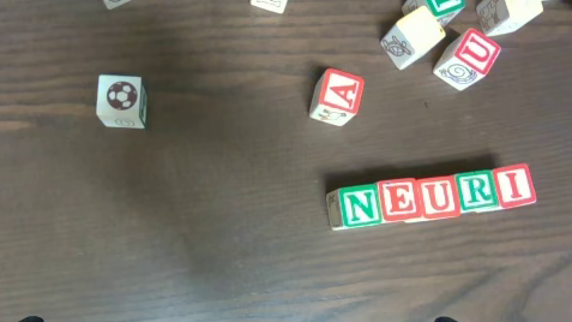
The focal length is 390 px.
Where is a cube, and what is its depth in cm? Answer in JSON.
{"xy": [416, 33], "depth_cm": 29.8}
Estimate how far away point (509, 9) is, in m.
0.304
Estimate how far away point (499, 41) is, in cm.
34.4
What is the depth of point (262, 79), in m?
0.321
